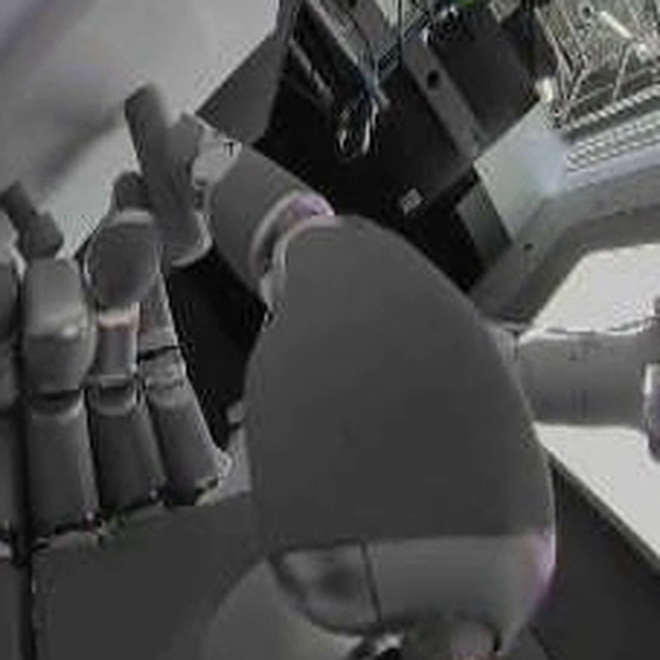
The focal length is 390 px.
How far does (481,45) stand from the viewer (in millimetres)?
975

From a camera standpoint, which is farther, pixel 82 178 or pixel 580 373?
pixel 580 373

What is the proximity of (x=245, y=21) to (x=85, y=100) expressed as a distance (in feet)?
0.32

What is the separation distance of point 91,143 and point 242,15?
85mm

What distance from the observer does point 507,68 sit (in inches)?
38.90

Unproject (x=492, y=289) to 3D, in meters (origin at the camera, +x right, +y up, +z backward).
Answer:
(1.256, 0.223, -2.942)

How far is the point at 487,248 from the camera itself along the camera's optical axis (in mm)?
3343

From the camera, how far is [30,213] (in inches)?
3.25

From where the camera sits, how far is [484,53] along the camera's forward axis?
0.98 meters

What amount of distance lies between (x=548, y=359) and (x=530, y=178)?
3.05 m

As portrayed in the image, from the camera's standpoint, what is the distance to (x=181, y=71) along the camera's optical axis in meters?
0.14

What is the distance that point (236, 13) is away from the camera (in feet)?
0.47

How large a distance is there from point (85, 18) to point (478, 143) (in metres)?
1.15

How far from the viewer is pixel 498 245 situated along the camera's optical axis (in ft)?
10.94

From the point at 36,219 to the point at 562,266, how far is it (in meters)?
3.05

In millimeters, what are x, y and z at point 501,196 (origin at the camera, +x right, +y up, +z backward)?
(1466, 843, -3121)

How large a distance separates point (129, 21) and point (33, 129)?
1.36 inches

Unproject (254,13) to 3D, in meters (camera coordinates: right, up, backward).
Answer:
(-0.031, 0.120, -0.158)

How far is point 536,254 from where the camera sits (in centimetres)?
281.5
